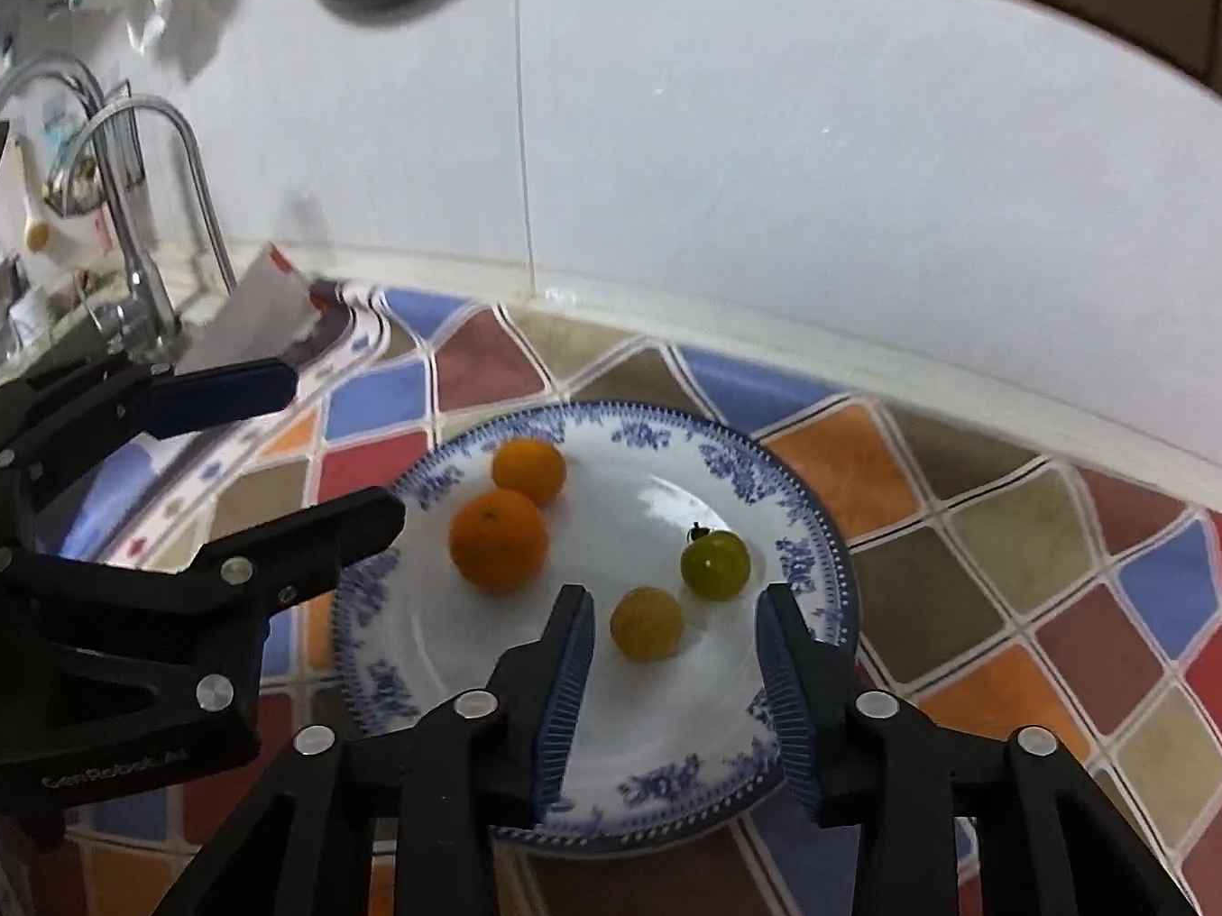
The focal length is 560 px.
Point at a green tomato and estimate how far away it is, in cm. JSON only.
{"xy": [715, 565], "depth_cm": 21.5}
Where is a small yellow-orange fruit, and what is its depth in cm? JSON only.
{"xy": [647, 624], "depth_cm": 18.7}
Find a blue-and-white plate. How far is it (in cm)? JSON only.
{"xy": [629, 514], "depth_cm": 25.8}
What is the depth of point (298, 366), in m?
0.345
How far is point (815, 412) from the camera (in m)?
0.270
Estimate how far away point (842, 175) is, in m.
0.224
